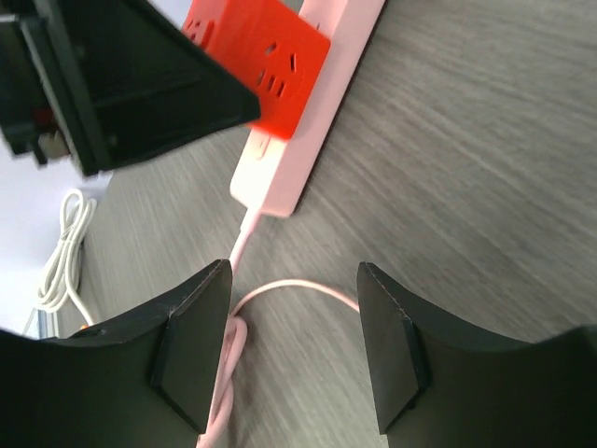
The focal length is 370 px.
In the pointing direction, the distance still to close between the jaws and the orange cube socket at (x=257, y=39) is 0.09 m.
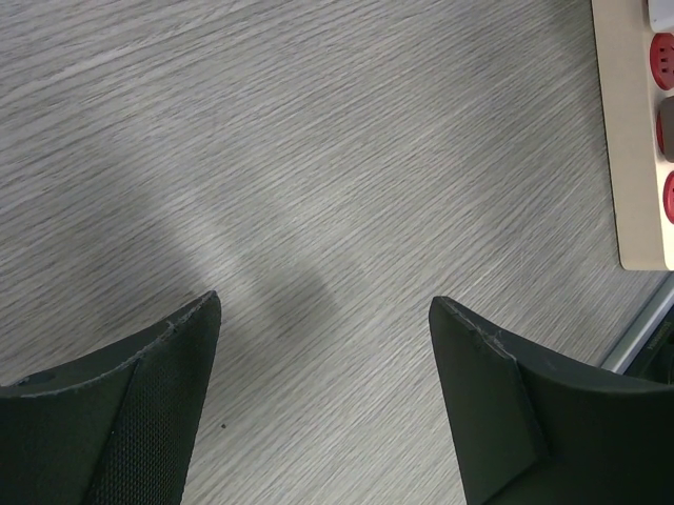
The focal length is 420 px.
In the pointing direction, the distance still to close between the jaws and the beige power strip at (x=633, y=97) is 0.17 m.
